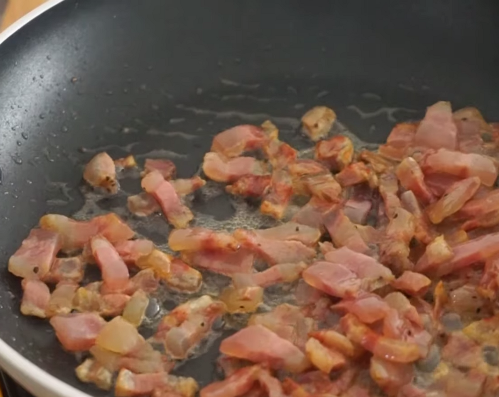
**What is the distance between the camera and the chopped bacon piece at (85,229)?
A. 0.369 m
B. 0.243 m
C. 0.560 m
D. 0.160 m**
A.

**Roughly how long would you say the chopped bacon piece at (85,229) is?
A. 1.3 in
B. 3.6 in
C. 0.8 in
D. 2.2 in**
A.

